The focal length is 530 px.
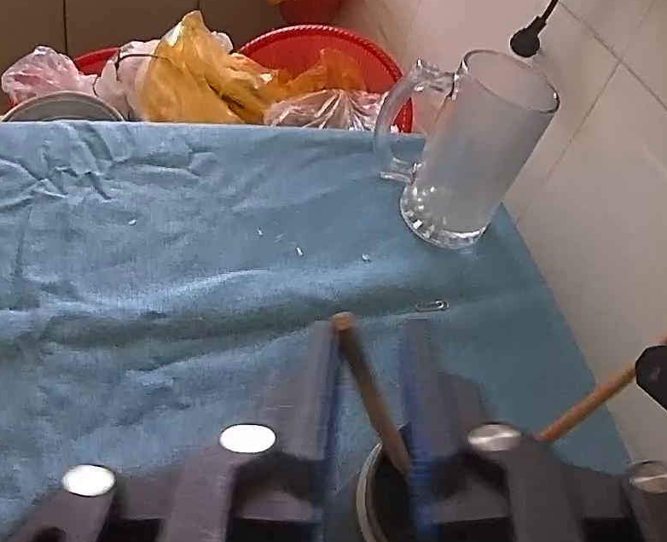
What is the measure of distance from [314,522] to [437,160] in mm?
356

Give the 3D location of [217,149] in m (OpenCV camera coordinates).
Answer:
(-0.101, -0.103, 0.439)

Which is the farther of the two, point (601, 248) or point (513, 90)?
point (601, 248)

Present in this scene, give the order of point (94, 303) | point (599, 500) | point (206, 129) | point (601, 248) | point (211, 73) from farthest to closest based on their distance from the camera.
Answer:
point (211, 73) → point (601, 248) → point (206, 129) → point (94, 303) → point (599, 500)

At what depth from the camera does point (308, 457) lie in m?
0.080

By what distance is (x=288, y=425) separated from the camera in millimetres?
88

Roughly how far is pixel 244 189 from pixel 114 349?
175 millimetres

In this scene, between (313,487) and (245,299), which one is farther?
(245,299)

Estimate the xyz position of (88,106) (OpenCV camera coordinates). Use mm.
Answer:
(-365, -229, 682)

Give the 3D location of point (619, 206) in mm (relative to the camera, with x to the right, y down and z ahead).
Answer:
(294, -59, 480)

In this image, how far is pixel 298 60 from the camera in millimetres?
826

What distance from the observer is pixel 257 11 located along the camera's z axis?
126.8 centimetres

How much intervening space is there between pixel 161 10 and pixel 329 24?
0.460m

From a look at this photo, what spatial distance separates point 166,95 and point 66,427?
0.536 meters

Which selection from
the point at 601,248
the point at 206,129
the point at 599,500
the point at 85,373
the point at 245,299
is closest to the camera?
the point at 599,500

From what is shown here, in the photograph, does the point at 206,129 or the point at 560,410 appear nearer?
the point at 560,410

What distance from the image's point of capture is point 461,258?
17.07 inches

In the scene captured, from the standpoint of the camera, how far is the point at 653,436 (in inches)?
17.62

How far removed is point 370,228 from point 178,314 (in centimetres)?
17.6

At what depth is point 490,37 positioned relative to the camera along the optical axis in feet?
2.126

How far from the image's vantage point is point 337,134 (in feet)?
1.616

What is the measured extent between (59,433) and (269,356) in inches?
5.72

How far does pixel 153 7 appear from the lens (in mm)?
1185
